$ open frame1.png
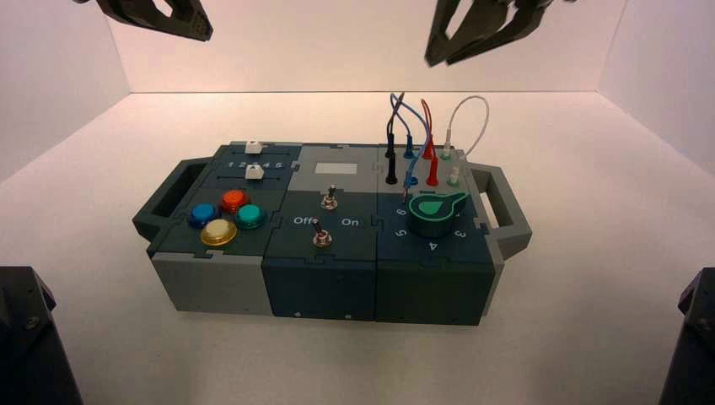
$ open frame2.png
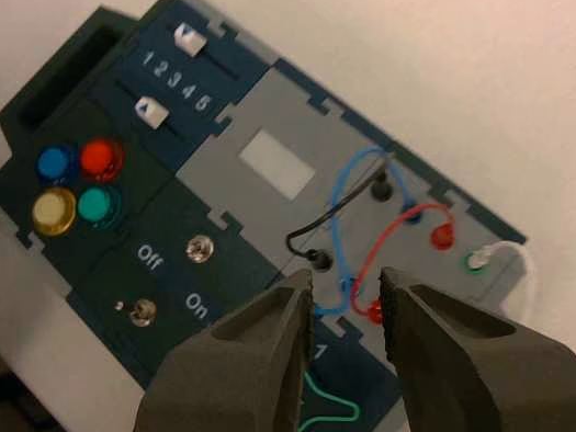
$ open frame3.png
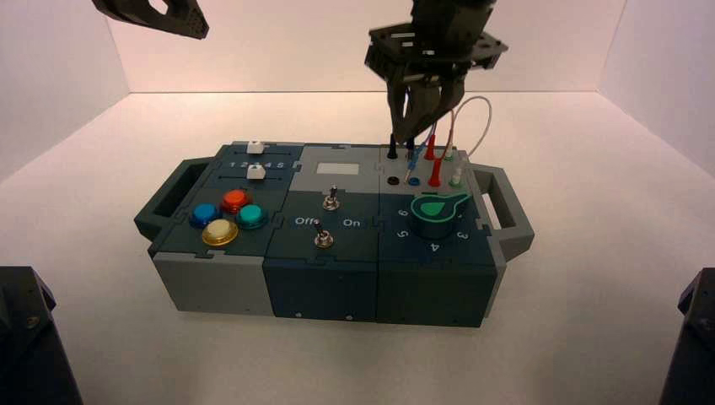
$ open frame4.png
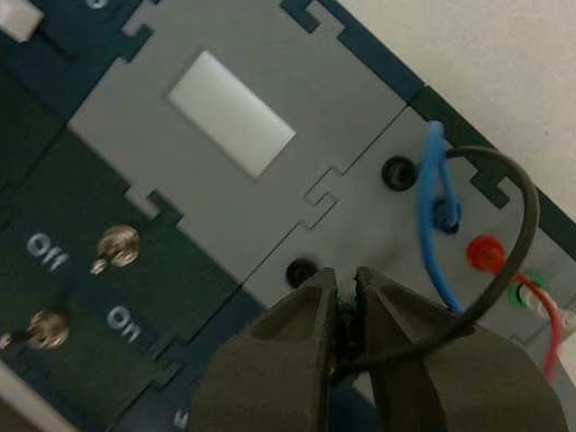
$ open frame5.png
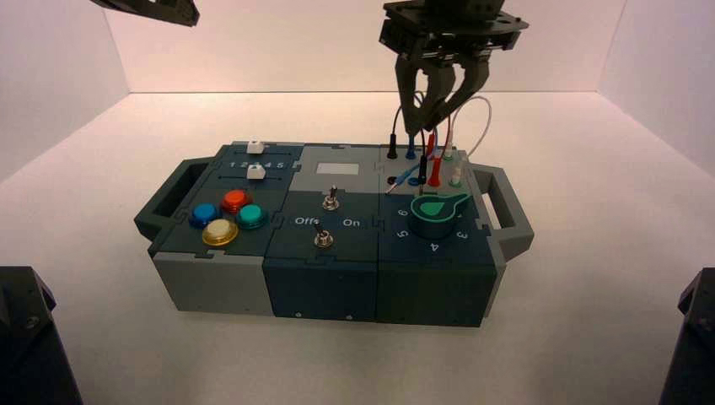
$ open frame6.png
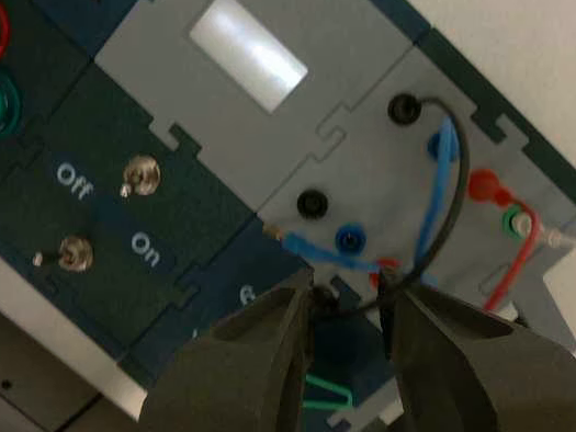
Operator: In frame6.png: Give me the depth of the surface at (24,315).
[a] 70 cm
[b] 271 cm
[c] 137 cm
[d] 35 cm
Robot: d
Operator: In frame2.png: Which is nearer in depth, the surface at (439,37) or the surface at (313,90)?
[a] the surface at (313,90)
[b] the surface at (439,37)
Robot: a
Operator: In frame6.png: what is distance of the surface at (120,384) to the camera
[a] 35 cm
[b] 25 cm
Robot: a
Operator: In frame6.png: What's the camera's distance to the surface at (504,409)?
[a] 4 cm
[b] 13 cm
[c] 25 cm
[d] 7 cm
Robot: d
